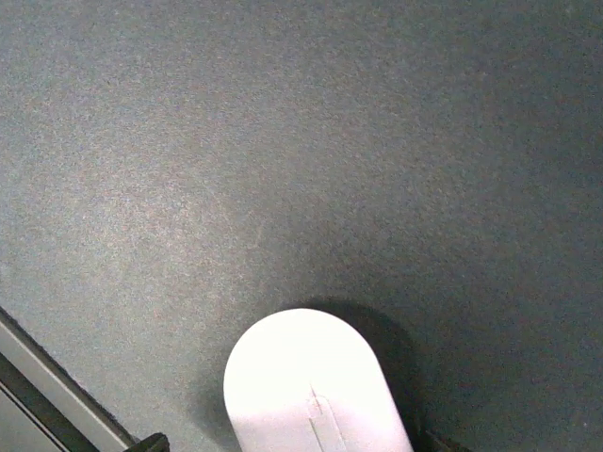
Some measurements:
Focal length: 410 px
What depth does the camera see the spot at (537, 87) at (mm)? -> 97 mm
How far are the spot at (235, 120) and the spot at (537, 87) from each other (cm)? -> 7.4 cm
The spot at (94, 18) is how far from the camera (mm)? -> 114 mm
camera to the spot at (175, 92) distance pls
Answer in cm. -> 11.2 cm
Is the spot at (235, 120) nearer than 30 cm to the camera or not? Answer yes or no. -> yes
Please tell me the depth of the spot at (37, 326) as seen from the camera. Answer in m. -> 0.124 m
